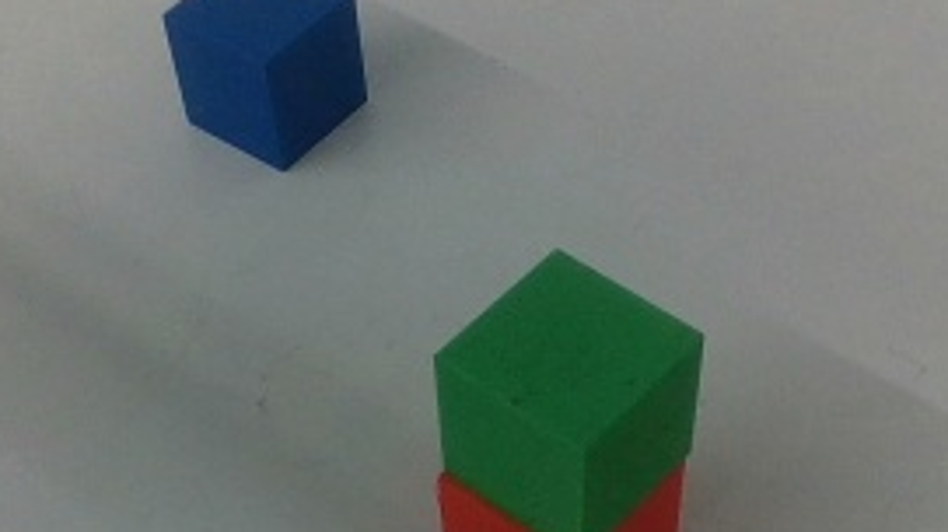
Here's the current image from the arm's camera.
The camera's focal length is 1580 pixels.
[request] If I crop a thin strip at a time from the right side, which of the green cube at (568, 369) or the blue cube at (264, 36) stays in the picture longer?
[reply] The blue cube
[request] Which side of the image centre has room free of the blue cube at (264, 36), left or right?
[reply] Right
